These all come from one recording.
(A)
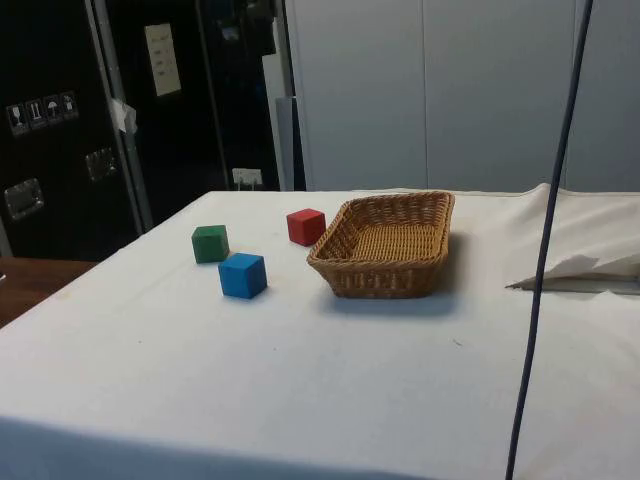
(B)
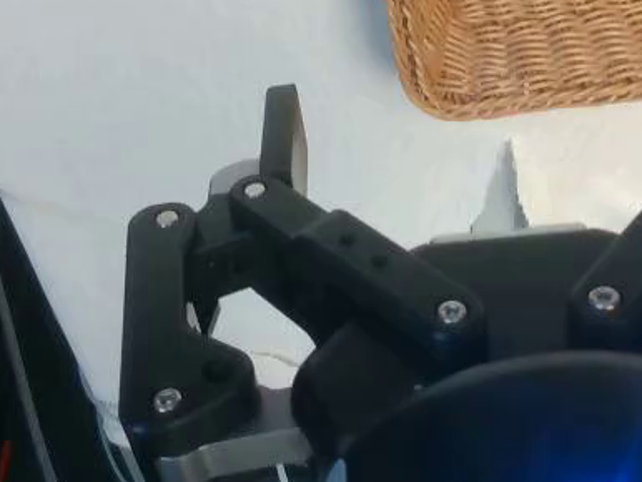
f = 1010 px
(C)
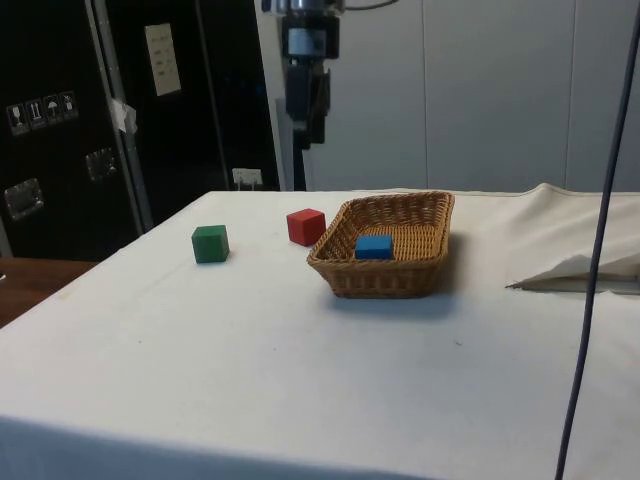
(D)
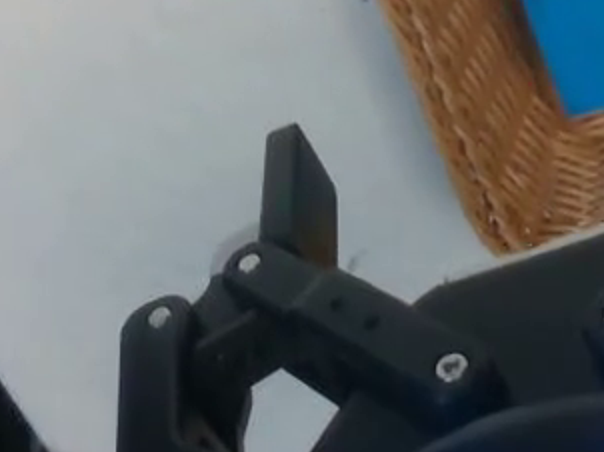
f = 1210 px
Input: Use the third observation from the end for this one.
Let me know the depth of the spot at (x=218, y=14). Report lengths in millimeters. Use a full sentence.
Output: The spot at (x=218, y=14) is at a depth of 625 millimetres.
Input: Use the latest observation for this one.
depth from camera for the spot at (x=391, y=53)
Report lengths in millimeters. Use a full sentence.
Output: The distance between the lens and the spot at (x=391, y=53) is 491 millimetres.
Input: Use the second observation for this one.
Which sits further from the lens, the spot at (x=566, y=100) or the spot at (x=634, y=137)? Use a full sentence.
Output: Out of the spot at (x=634, y=137) and the spot at (x=566, y=100), the one further from the camera is the spot at (x=634, y=137).
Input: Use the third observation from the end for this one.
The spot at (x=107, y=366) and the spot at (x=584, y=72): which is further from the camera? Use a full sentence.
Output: Seen from the camera, of the spot at (x=107, y=366) and the spot at (x=584, y=72) the further one is the spot at (x=107, y=366).
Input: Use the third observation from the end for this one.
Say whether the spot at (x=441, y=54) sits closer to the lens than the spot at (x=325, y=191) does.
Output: Yes.
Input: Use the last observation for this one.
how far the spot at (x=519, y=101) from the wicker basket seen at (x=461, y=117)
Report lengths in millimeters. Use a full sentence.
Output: The distance separating the spot at (x=519, y=101) and the wicker basket seen at (x=461, y=117) is roughly 44 millimetres.
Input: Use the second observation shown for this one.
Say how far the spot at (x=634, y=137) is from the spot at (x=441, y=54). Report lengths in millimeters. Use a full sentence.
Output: The real-world distance between the spot at (x=634, y=137) and the spot at (x=441, y=54) is approximately 170 millimetres.
